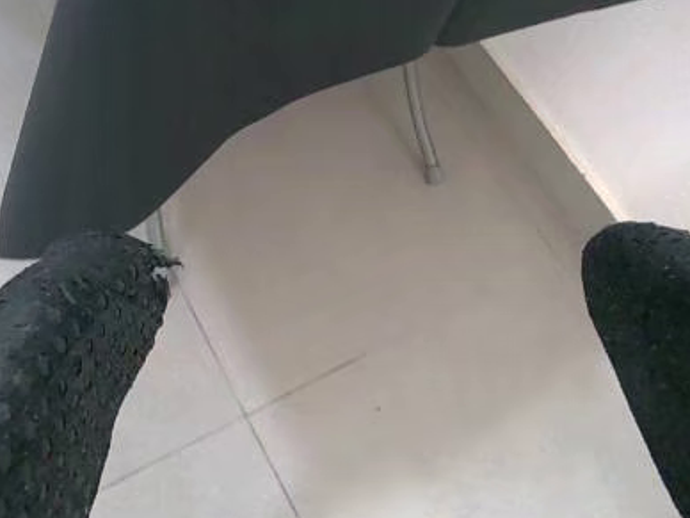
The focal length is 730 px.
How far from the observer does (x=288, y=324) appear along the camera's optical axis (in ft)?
3.157

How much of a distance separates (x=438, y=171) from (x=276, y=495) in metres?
0.575

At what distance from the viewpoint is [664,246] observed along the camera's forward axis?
8.8 cm

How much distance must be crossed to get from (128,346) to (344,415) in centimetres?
86.4

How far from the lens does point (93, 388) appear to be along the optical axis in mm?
77

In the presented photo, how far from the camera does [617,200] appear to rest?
1186mm

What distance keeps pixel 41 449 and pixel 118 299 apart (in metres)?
0.023

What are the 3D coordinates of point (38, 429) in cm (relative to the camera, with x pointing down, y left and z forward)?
(1.5, 2.7, 6.5)

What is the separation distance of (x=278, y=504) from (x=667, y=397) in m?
0.818

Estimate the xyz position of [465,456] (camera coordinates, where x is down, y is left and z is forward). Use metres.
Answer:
(0.254, -0.154, 0.969)

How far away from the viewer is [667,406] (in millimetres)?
84

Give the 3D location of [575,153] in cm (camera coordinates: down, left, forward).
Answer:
(-17.5, -38.4, 121.5)

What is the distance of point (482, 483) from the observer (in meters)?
0.961

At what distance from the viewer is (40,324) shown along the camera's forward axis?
7.0 cm

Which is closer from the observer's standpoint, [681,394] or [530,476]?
[681,394]

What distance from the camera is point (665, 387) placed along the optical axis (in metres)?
0.084

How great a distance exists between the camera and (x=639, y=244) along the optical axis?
91 mm

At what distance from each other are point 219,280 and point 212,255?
37 millimetres

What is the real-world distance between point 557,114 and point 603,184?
0.139 m
